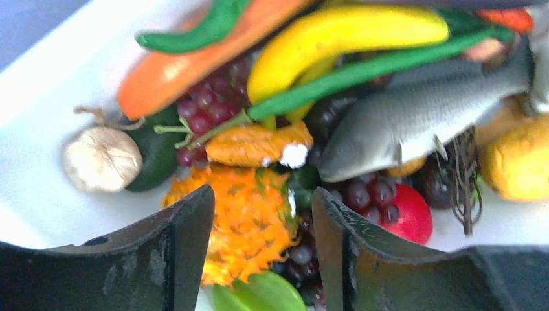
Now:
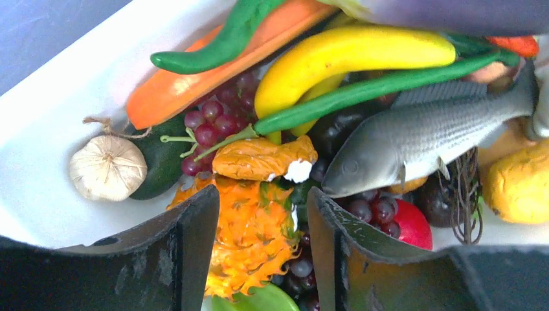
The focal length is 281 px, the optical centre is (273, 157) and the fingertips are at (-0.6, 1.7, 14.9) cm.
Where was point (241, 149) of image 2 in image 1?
[236, 135]
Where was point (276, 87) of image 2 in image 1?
[268, 71]
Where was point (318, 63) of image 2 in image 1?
[310, 44]
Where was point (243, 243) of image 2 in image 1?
[240, 229]
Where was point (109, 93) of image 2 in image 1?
[99, 82]
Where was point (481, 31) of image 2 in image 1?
[474, 4]
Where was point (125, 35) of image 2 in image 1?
[111, 17]
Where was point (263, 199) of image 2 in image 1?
[259, 184]
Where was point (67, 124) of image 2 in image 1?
[57, 114]
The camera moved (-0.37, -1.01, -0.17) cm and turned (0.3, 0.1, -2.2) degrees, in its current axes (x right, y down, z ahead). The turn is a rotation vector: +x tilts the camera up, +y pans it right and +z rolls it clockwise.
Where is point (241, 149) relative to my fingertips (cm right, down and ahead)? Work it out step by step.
In image 1: (236, 135)
Lens distortion: small
Corrected for the turn = (236, 135) rotated by (-0.3, -0.1, 2.2) degrees = (236, 135)
Shift in y = 135 - 149 = -14 px
Pixels from centre = 135 - 157 = -22 px
Depth = (focal length · move down - pixels from centre · move ahead) / shift = (281 · (-1.01) - (-22) · (-0.17)) / (-14) = (-283.81 - 3.74) / (-14) = -287.55 / (-14) = 20.5 cm
Right of the camera = (x - centre x) · depth / focal length = (241 - 273) · 20.5 / 281 = -2.3 cm
Down from the camera = (y - centre y) · depth / focal length = (149 - 157) · 20.5 / 281 = -0.6 cm
Offset = (right, down, depth) - fingertips = (-2.3, -0.6, 20.5) - (-0.6, 1.7, 14.9) = (-1.7, -2.3, 5.6) cm
Would closing now pinch that exact spot? no
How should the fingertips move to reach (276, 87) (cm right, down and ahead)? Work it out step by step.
In image 1: (268, 71)
Lens distortion: small
Corrected for the turn = (268, 71) rotated by (-0.3, -0.1, 2.2) degrees = (271, 72)
Shift in y = 72 - 87 = -15 px
Pixels from centre = 72 - 157 = -85 px
Depth = (focal length · move down - pixels from centre · move ahead) / shift = (281 · (-1.01) - (-85) · (-0.17)) / (-15) = (-283.81 - 14.45) / (-15) = -298.26 / (-15) = 19.9 cm
Right of the camera = (x - centre x) · depth / focal length = (276 - 273) · 19.9 / 281 = 0.2 cm
Down from the camera = (y - centre y) · depth / focal length = (87 - 157) · 19.9 / 281 = -5.0 cm
Offset = (right, down, depth) - fingertips = (0.2, -5.0, 19.9) - (-0.6, 1.7, 14.9) = (0.8, -6.7, 5.0) cm
Would closing now pinch that exact spot? no
